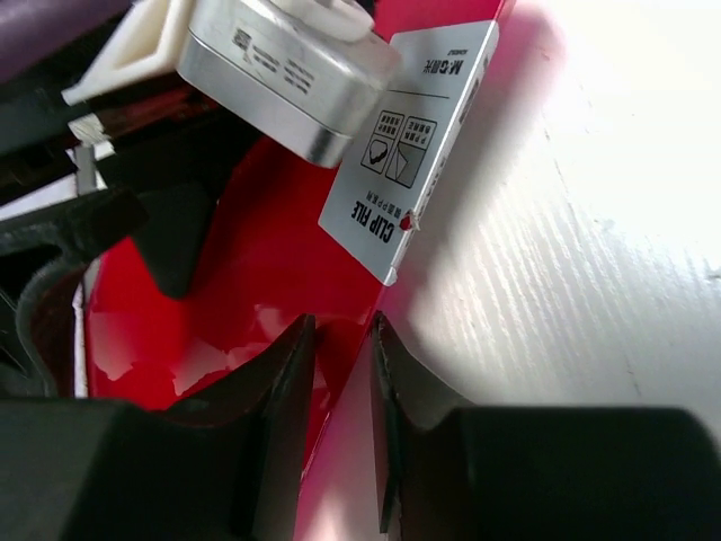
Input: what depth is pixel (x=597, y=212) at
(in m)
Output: 0.118 m.
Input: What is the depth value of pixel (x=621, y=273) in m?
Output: It's about 0.113 m away.
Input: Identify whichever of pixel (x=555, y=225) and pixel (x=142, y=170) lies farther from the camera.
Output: Pixel (x=142, y=170) is further away.
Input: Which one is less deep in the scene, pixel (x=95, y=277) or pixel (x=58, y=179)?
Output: I'd say pixel (x=58, y=179).
